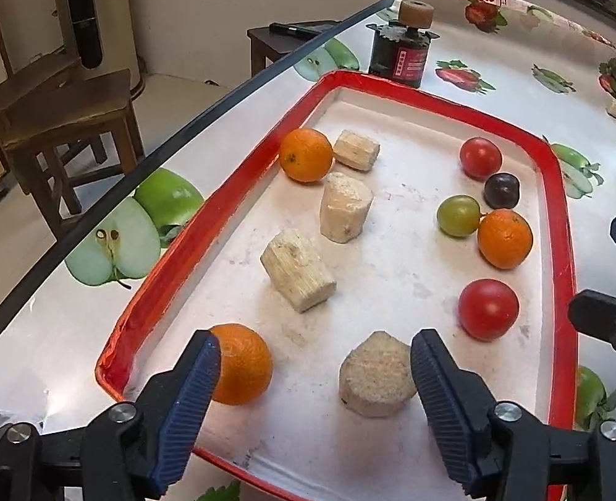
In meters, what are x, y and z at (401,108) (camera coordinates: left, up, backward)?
(-0.082, 0.123, -0.309)

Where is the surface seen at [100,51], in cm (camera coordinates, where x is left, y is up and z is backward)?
(98.8, 93.0, -142.5)

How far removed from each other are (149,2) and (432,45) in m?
1.763

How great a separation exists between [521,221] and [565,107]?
32.8 cm

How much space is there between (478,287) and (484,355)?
0.123 ft

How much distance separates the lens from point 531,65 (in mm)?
473

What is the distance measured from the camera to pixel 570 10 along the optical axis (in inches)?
34.93

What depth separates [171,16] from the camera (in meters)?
1.573

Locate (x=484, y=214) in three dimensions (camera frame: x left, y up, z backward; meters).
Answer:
(-0.120, 0.024, -0.240)

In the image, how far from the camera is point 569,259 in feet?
0.637

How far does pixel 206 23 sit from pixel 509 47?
5.020 feet

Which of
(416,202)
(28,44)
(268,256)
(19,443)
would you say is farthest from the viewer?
(28,44)

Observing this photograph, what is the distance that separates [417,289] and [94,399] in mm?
178

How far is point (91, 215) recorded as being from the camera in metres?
0.206

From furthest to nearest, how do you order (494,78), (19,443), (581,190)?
(494,78), (581,190), (19,443)

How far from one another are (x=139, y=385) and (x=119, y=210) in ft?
0.330

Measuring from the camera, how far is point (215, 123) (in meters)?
0.255

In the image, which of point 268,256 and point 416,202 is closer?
point 268,256

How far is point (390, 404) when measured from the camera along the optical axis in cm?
14.0

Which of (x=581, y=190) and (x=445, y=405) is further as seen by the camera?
(x=581, y=190)

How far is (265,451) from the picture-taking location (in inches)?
5.86

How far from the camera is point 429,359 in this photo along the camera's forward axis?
101 mm

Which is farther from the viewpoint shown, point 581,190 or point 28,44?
point 28,44
